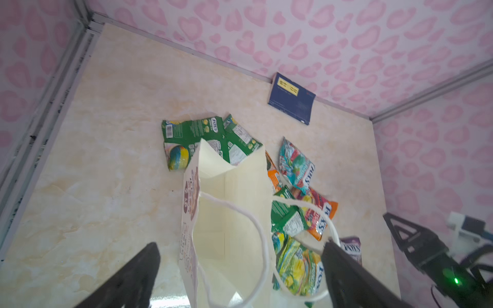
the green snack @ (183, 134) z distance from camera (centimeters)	46.9
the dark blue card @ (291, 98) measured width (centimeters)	18.0
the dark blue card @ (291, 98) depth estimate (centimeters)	66.2
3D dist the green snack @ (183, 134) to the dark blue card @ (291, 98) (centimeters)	42.7
